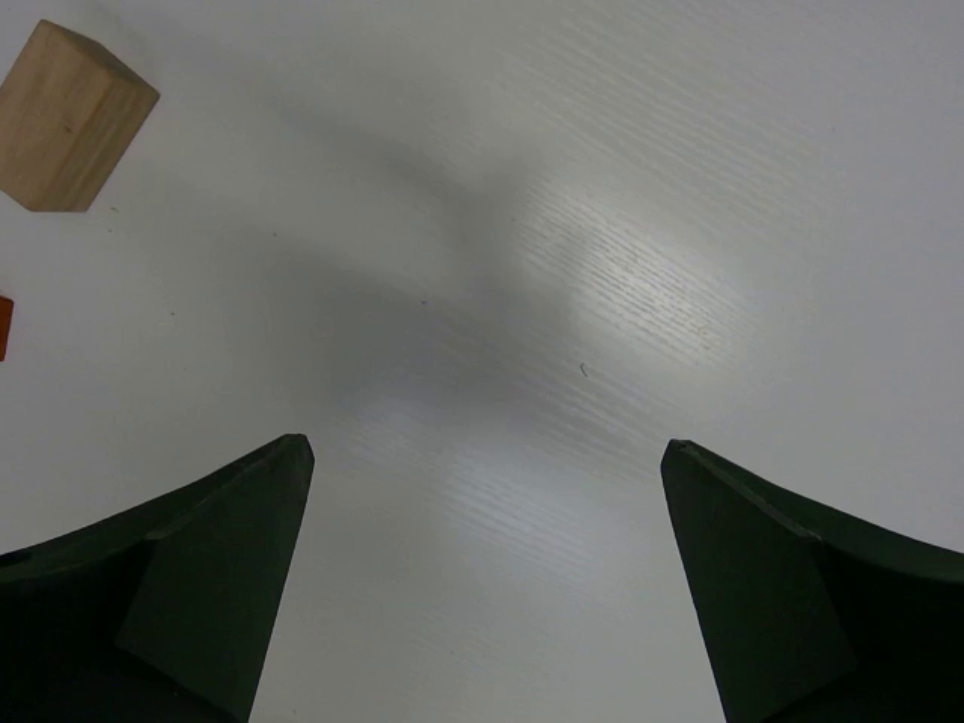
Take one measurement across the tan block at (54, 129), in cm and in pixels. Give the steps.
Physical span ≈ 6.4 cm
Endpoints: (11, 197), (106, 49)
Span in the image = √((106 - 11)² + (197 - 49)²) = 176 px
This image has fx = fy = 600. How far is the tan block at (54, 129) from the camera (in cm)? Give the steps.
Depth = focal length × physical span / span in the image = 600 × 6.4 / 176 = 21.8 cm
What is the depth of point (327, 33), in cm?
22.3
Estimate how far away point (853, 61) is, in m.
0.225
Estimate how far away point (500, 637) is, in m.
0.292
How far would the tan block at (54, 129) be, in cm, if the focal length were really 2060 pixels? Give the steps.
Depth = focal length × physical span / span in the image = 2060 × 6.4 / 176 = 74.9 cm
